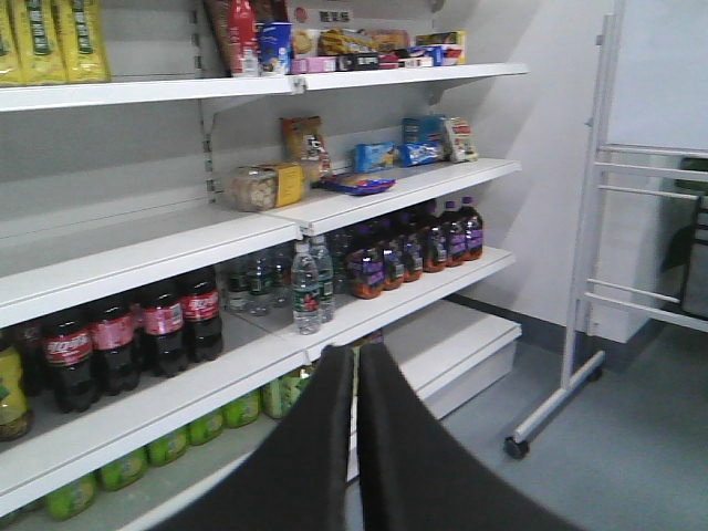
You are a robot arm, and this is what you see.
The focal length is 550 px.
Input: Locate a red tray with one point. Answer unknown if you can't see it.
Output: unknown
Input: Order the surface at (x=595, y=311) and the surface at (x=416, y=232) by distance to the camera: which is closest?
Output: That would be the surface at (x=416, y=232).
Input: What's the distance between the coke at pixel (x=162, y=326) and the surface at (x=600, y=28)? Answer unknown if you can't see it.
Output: It comes to 4.8 ft.
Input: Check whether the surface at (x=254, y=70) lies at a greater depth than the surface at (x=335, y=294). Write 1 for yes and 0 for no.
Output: 0
